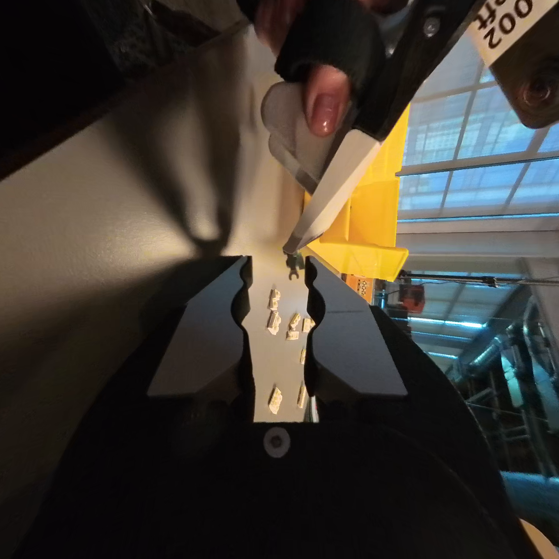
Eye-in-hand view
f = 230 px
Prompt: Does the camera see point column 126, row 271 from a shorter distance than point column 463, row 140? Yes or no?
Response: Yes.

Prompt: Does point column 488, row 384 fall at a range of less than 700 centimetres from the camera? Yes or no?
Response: Yes.

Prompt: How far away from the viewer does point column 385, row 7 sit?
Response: 10.5 centimetres.

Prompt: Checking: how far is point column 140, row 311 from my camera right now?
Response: 9.0 centimetres, roughly.

